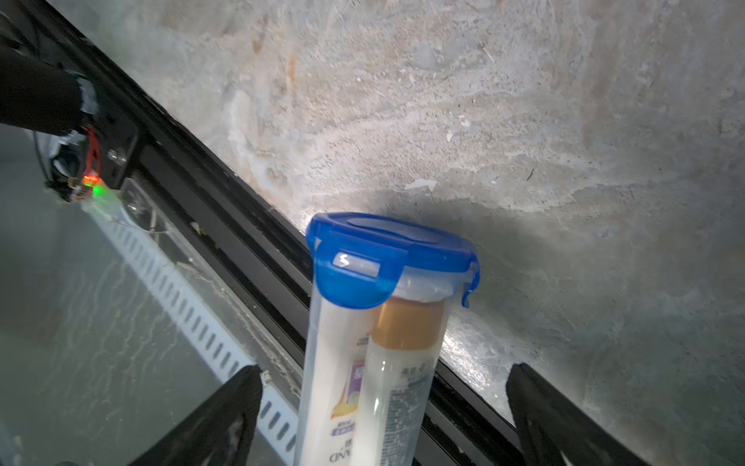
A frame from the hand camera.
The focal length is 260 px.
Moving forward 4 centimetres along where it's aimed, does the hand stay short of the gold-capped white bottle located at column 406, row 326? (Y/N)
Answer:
N
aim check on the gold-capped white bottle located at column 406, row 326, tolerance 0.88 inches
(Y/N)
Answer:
Y
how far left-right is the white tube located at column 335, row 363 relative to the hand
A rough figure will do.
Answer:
left by 0.02 metres
